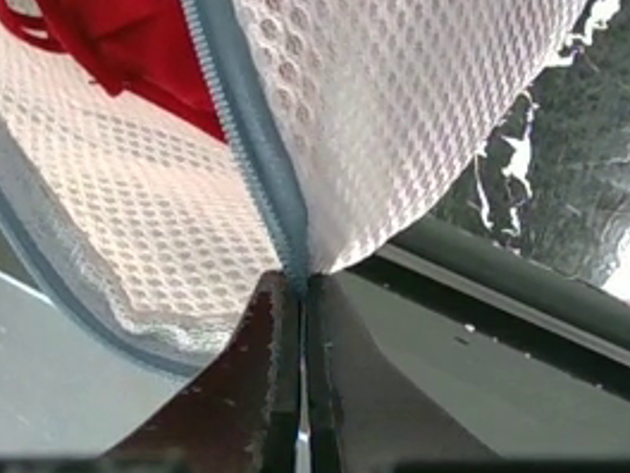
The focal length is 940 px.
**Depth order question: does the surface at [550, 244] come after the surface at [132, 254] going away from the camera? Return JSON.**
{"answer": true}

**depth from camera for the surface at [15, 431]
Measure in centimetres. Round it. Return JSON.**
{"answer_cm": 64}

**Tell me how far into the scene the surface at [223, 414] sits, measured from the camera. Measure in centimetres. Round it. Return JSON.**
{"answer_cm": 9}

**Ranking the surface at [561, 452] and the surface at [588, 20] by distance from the camera, which comes out farther? Return JSON.**
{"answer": "surface at [561, 452]"}

**Estimate the distance that separates the surface at [223, 414] and the surface at [132, 254]. Measure in centimetres. Round it. Return JSON.**
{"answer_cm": 11}

**dist the surface at [15, 431] to the surface at [32, 232]? Measure in centimetres. Round it. Return JSON.**
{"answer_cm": 48}

**In this picture, how far from the camera is the surface at [32, 232]? Measure in centimetres. Round it. Return JSON.**
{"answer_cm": 20}

